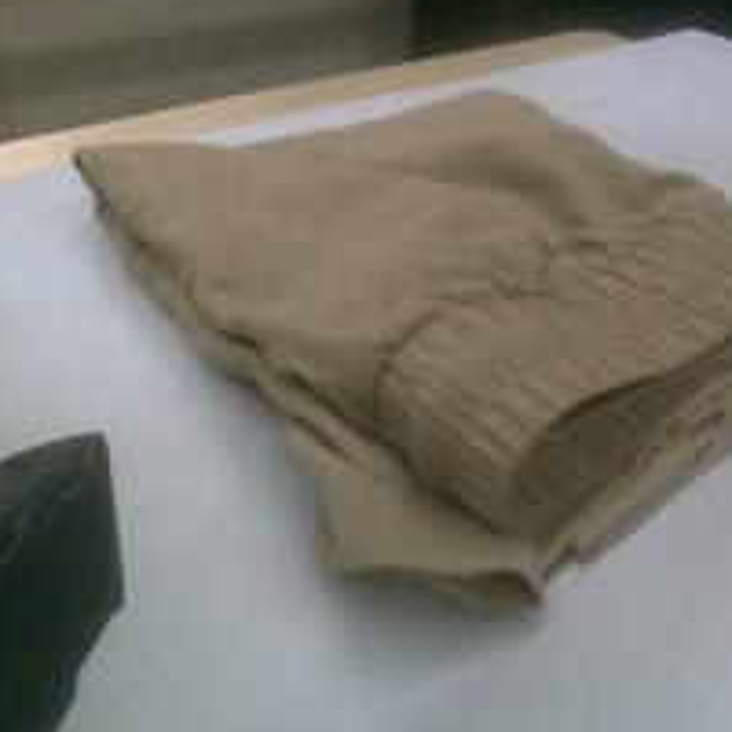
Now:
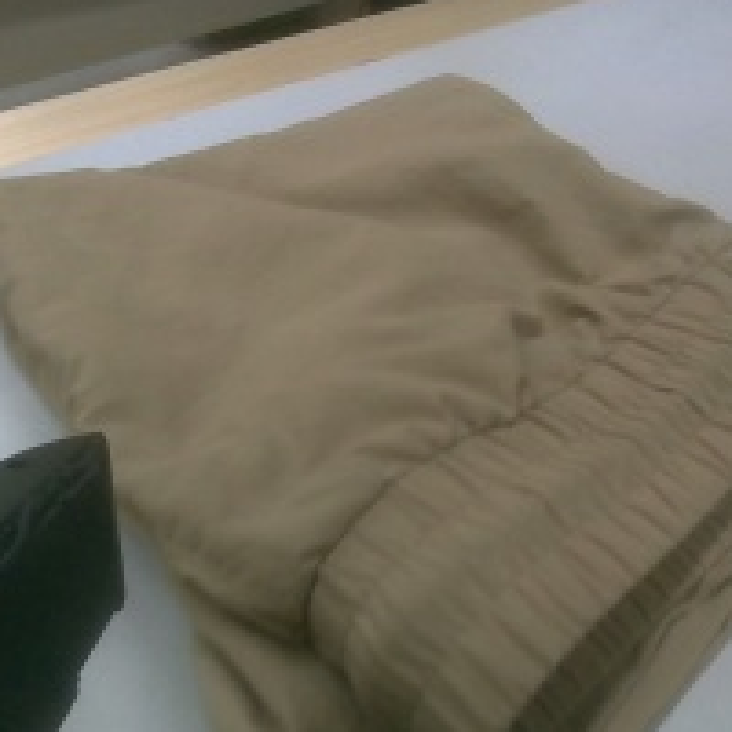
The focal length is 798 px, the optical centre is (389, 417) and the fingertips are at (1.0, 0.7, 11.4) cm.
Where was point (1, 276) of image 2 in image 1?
[132, 200]
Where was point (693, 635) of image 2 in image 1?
[673, 458]
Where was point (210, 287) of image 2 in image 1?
[294, 219]
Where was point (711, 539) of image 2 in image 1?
[689, 393]
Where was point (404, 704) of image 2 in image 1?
[448, 444]
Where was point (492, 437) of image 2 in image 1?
[517, 299]
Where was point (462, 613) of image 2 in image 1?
[494, 379]
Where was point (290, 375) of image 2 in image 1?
[361, 264]
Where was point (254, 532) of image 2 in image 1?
[341, 334]
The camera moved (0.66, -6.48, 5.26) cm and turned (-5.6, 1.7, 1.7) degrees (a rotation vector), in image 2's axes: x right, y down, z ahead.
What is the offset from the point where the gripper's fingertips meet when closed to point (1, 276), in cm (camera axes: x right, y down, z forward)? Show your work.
Match in image 1: (132, 200)
Lens distortion: small
Corrected for the turn = (132, 200) rotated by (5.6, -1.7, -1.7) degrees = (89, 119)
Shift in y = 119 - 276 = -157 px
Pixels from centre = 119 - 417 = -298 px
Depth = (focal length × move down - pixels from centre × move ahead) / shift = (798 × (-6.48) - (-298) × 5.26) / (-157) = (-5171.04 - (-1567.48)) / (-157) = -3603.56 / (-157) = 23.0 cm
Right of the camera = (x - centre x) × depth / focal length = (1 - 389) × 23.0 / 798 = -11.2 cm
Down from the camera = (y - centre y) × depth / focal length = (276 - 417) × 23.0 / 798 = -4.1 cm
From the fingertips = (right, down, depth) - fingertips = (-11.2, -4.1, 23.0) - (1.0, 0.7, 11.4) = (-12.2, -4.8, 11.6) cm
Would the fingertips close on that exact spot? no
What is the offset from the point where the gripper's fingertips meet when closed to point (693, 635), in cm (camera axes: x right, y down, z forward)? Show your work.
Match in image 1: (673, 458)
Lens distortion: small
Corrected for the turn = (673, 458) rotated by (5.6, -1.7, -1.7) degrees = (647, 372)
Shift in y = 372 - 635 = -263 px
Pixels from centre = 372 - 417 = -45 px
Depth = (focal length × move down - pixels from centre × move ahead) / shift = (798 × (-6.48) - (-45) × 5.26) / (-263) = (-5171.04 - (-236.7)) / (-263) = -4934.34 / (-263) = 18.8 cm
Right of the camera = (x - centre x) × depth / focal length = (693 - 389) × 18.8 / 798 = 7.2 cm
Down from the camera = (y - centre y) × depth / focal length = (635 - 417) × 18.8 / 798 = 5.1 cm
From the fingertips = (right, down, depth) - fingertips = (7.2, 5.1, 18.8) - (1.0, 0.7, 11.4) = (6.2, 4.4, 7.4) cm
Would the fingertips close on that exact spot? no
